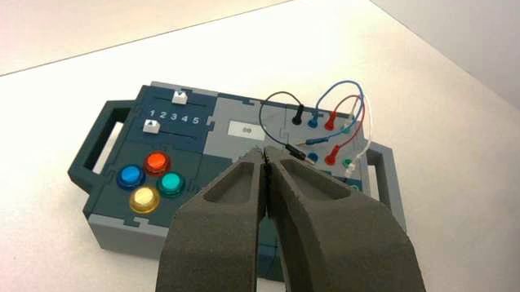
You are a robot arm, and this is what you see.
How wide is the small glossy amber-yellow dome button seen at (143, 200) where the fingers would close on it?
About 3.1 cm.

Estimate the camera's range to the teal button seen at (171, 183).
Depth: 39.9 cm.

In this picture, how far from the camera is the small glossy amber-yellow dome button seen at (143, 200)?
38.2 cm, roughly.

